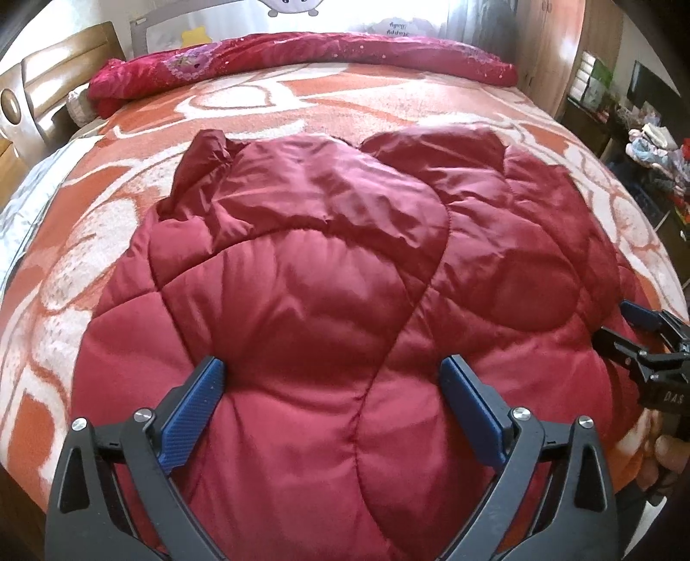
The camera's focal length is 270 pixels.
The segment joining the surface at column 368, row 221 and the surface at column 410, row 206 has a length of 0.03 meters.
Of the surface at column 232, row 309 and the surface at column 544, row 202, the camera is closer to the surface at column 232, row 309.
The distance from the camera to the surface at column 368, row 221 is 0.13 meters.
The surface at column 418, row 447 sits 0.08 meters from the camera.
